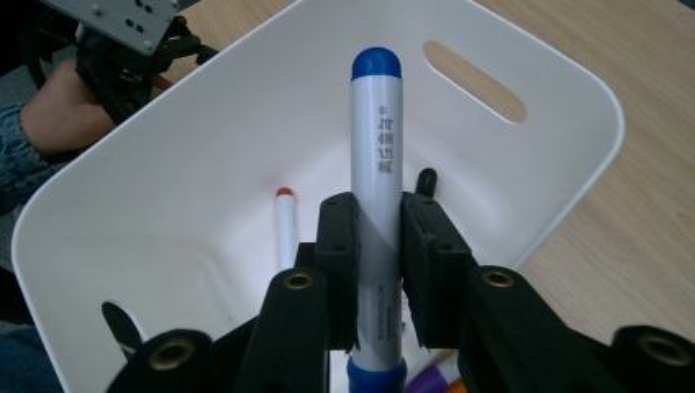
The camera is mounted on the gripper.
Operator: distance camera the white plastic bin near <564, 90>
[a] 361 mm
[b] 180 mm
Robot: b
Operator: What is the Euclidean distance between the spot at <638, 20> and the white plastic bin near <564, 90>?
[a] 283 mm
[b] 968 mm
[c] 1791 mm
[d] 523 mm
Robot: a
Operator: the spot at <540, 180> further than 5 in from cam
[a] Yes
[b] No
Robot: a
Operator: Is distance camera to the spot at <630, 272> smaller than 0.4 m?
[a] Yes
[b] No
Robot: a
